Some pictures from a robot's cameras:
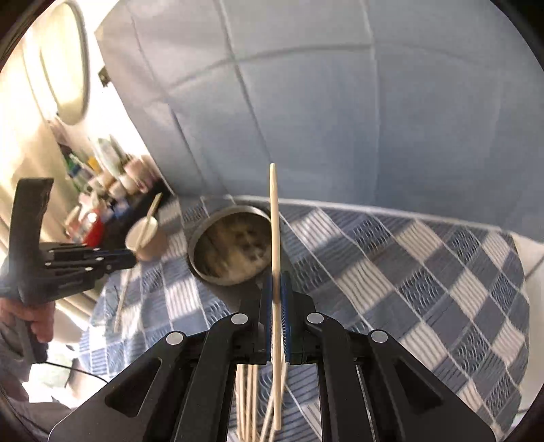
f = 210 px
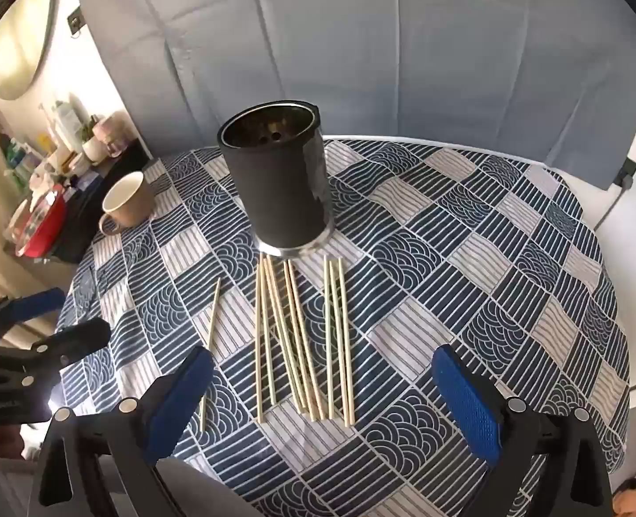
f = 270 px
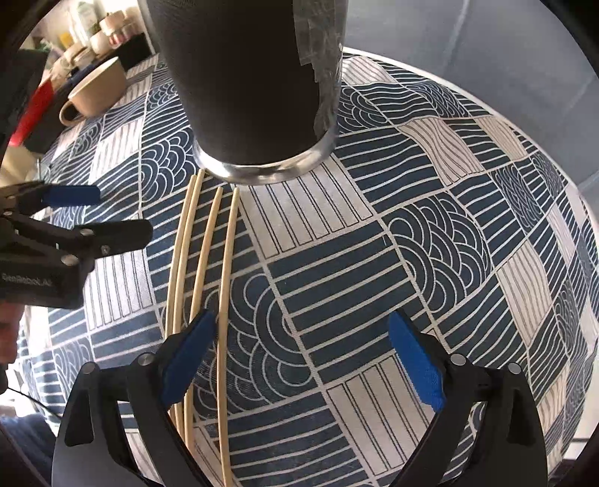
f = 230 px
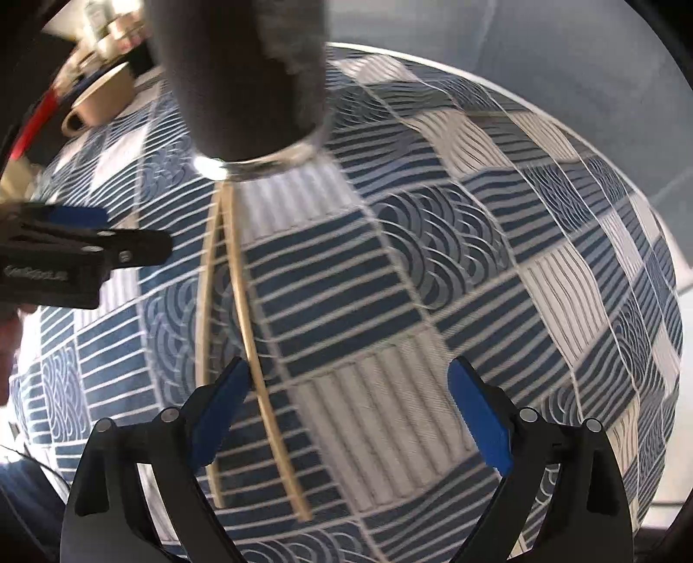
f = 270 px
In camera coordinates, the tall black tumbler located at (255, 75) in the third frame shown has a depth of 8.0 centimetres.
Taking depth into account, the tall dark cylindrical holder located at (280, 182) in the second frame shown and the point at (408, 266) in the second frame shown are 18.0 centimetres apart.
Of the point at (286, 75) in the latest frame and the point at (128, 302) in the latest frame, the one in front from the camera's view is the point at (286, 75) in the latest frame.
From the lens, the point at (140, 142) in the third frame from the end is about 52.3 centimetres away.
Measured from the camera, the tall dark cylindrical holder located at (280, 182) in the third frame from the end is 25.3 centimetres away.
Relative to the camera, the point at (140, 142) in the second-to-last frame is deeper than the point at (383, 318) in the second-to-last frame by 5.3 centimetres.
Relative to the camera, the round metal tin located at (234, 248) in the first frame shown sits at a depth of 25.3 centimetres.
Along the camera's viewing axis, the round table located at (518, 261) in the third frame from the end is 30.3 centimetres out.
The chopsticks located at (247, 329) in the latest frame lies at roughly 12.1 centimetres from the camera.
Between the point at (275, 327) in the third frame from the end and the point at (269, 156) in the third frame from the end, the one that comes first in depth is the point at (269, 156) in the third frame from the end.
